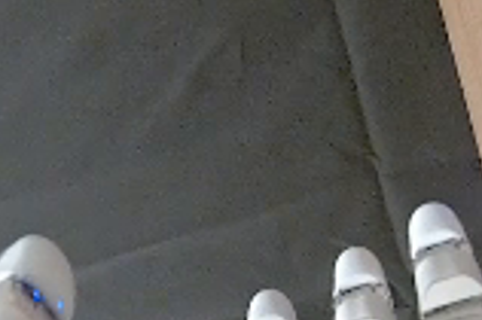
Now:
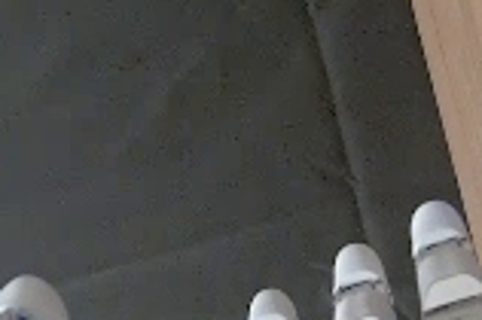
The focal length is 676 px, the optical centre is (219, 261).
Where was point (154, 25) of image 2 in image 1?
[173, 8]
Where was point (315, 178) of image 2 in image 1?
[336, 156]
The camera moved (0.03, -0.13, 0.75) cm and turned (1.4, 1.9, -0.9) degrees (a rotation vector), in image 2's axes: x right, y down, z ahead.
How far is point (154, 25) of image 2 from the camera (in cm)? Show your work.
Same point in image 1: (173, 8)
Lens distortion: small, but non-square pixels can throw off triangulation
Depth ≈ 63.3 cm
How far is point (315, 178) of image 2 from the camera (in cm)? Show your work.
Same point in image 1: (336, 156)
Lens distortion: small, but non-square pixels can throw off triangulation
Depth ≈ 53.7 cm
